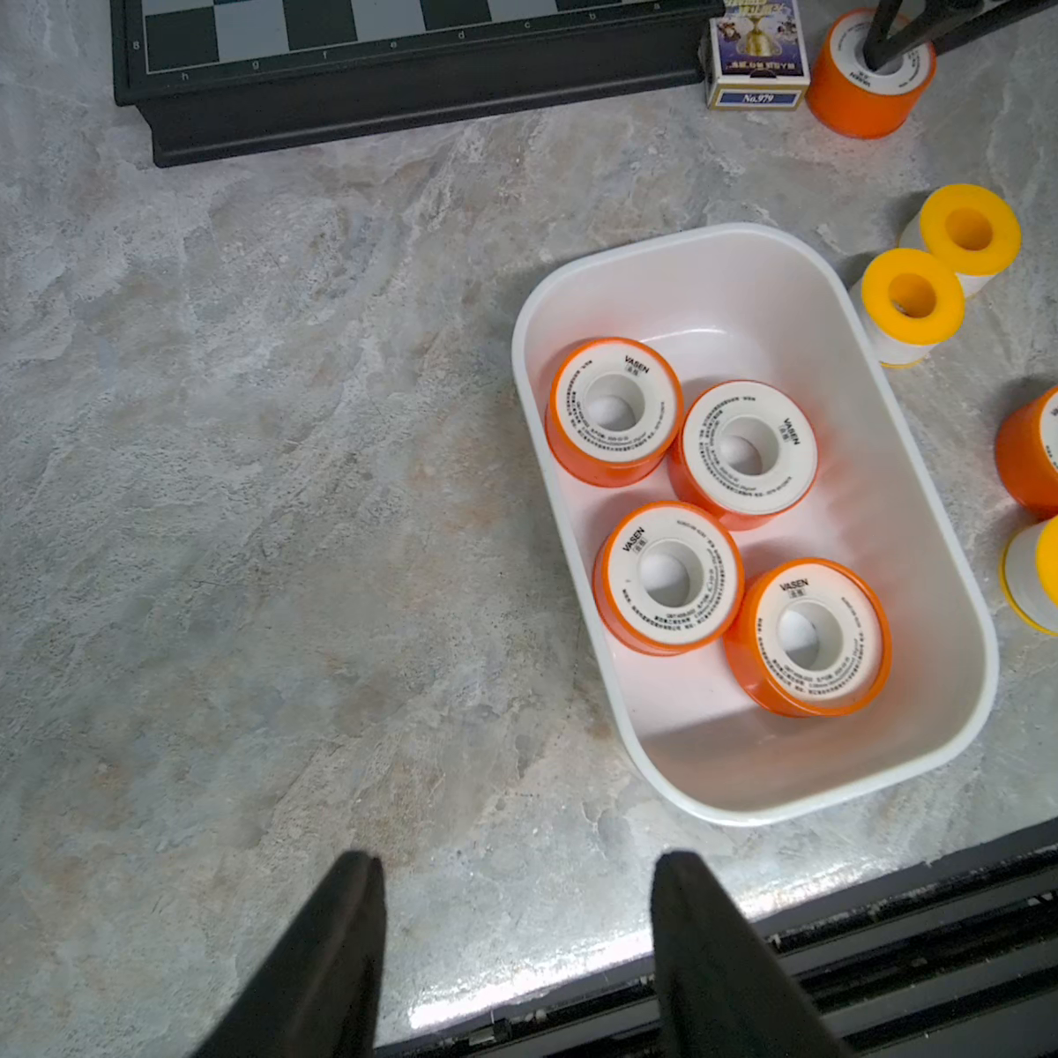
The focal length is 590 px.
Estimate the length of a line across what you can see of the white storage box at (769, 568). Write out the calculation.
Actual span ≈ 24.7 cm
Edge pixels: (661, 238), (845, 799)
Span in the image = √((845 − 661)² + (799 − 238)²) = 590 px
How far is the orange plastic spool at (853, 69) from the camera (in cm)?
36.3
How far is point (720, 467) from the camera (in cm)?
29.9
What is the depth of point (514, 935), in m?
0.273
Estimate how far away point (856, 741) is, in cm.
26.7
